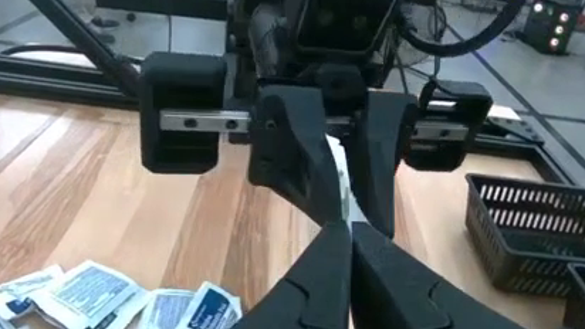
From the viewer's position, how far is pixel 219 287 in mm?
348

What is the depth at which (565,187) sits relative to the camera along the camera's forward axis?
17.15 inches

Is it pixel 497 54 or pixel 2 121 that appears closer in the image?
pixel 2 121

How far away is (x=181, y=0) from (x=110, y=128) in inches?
15.41

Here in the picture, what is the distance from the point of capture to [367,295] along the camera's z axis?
0.084 meters

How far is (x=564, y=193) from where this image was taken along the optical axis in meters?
0.438

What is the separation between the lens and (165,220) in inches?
15.91

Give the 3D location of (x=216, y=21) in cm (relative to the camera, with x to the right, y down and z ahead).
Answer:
(-14.6, -27.6, 89.2)

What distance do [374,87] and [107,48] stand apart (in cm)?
38.4

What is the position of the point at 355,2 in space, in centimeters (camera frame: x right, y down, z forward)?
(2.9, -7.5, 21.1)

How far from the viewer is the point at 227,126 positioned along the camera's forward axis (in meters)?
0.226

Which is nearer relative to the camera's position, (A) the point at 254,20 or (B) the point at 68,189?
(A) the point at 254,20

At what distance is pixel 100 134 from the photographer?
0.507m

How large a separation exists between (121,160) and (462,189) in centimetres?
36.6

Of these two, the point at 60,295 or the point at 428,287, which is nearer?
the point at 428,287

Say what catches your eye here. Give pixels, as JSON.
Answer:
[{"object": "packet", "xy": [338, 186]}]

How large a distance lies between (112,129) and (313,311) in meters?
0.501

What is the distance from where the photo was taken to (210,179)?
0.466 metres
